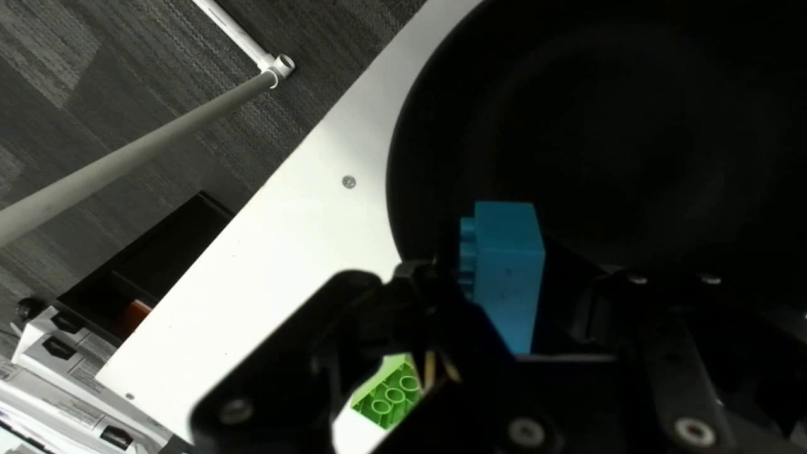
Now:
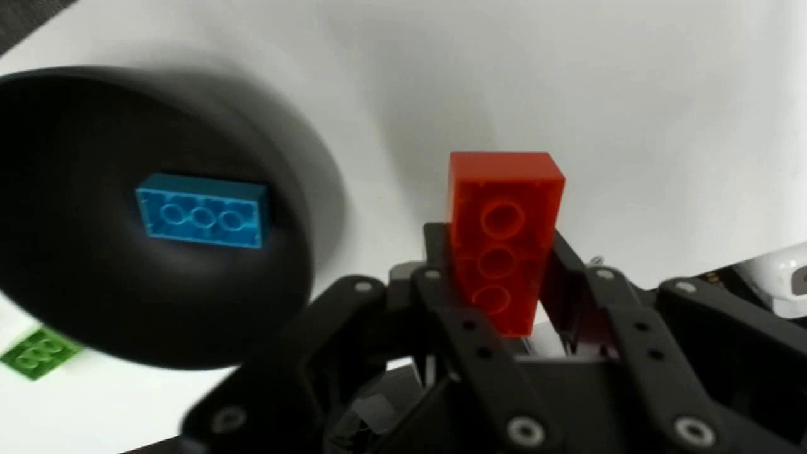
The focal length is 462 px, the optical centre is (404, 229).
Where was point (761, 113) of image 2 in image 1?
out of view
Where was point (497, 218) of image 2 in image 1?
moved
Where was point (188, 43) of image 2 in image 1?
out of view
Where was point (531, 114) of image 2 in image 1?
out of view
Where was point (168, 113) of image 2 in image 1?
[585, 44]
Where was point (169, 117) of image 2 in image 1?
[583, 51]
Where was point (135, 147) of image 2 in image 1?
[532, 107]
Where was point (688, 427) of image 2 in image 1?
on the gripper
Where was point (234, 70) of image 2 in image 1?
out of view
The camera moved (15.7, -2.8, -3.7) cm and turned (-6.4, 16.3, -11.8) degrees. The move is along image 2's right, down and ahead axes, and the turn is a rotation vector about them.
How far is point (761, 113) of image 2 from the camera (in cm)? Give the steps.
Match in image 1: out of view, so can't triangulate
Depth ≈ 23.1 cm
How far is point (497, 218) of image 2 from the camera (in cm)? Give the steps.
Match in image 1: it moved, so can't triangulate
Depth ≈ 14.5 cm
